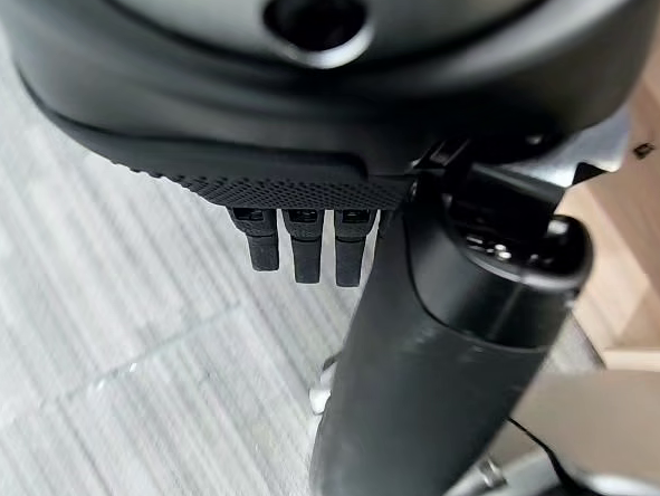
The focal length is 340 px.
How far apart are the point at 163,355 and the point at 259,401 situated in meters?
0.169

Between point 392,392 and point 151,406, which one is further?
point 151,406

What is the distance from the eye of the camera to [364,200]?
0.261 ft

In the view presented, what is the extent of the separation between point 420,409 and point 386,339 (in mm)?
18

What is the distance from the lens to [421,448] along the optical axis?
0.074m

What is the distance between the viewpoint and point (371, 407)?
0.074 metres

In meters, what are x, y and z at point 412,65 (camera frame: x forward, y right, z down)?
(0.049, 0.012, -0.025)

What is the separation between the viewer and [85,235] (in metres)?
0.565

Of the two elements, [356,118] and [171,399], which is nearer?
[356,118]

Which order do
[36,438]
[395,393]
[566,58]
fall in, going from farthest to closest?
1. [36,438]
2. [395,393]
3. [566,58]

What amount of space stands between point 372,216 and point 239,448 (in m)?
0.548

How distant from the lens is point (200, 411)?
0.530 m

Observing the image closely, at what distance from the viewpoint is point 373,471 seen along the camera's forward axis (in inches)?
3.17

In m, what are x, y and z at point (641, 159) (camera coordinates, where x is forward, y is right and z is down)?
(0.550, 0.512, -0.146)

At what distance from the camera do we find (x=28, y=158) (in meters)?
0.581

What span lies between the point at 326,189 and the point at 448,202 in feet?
0.091

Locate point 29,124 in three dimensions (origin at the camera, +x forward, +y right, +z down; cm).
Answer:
(59.1, -50.0, -20.4)

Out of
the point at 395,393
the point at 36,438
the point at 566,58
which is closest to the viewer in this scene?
the point at 566,58

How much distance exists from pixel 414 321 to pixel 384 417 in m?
0.028

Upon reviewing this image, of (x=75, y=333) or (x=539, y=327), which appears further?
(x=75, y=333)

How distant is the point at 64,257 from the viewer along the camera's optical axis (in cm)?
55.7

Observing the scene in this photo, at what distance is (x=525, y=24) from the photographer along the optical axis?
0.150 ft
